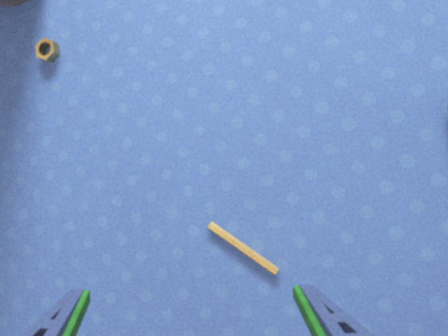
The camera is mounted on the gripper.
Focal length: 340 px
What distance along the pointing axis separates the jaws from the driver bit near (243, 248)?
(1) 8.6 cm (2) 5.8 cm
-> (2) 5.8 cm
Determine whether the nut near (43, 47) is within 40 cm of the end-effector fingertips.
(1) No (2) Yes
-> (2) Yes
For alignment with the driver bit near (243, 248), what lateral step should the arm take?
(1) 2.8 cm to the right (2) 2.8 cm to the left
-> (1) 2.8 cm to the right
